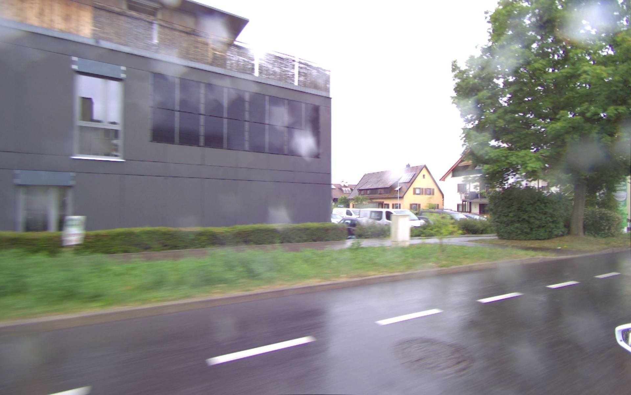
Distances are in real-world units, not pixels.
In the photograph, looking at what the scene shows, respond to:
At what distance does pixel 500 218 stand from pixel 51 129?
1661 cm

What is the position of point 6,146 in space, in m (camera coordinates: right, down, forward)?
(-8.85, -1.45, 9.21)

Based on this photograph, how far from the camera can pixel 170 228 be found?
10.3m

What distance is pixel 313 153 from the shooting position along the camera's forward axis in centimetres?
1466

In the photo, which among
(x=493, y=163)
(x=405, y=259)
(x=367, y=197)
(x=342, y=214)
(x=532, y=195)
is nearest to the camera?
(x=405, y=259)

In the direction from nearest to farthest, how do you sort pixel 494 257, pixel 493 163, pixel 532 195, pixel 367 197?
pixel 494 257
pixel 493 163
pixel 532 195
pixel 367 197

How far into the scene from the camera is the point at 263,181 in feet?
44.0

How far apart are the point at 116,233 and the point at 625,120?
1766 cm

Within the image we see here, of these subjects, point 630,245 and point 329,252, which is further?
point 630,245

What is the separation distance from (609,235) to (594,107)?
713 cm

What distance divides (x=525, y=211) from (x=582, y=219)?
3719 mm

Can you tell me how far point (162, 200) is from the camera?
11346 mm

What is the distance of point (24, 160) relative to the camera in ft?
30.9

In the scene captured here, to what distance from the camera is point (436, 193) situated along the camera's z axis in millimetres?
56865

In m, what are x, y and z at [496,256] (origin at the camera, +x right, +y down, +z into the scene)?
(4.50, 1.38, 8.13)

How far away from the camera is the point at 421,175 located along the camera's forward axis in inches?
2181

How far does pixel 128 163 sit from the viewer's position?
35.5ft

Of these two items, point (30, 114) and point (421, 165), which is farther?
point (421, 165)

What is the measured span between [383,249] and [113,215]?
874 centimetres

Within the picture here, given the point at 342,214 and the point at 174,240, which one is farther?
the point at 342,214

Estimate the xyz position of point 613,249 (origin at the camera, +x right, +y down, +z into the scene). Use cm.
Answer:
(973, 157, 1065)

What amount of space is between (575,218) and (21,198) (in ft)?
63.4

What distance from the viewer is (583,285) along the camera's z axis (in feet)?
48.7
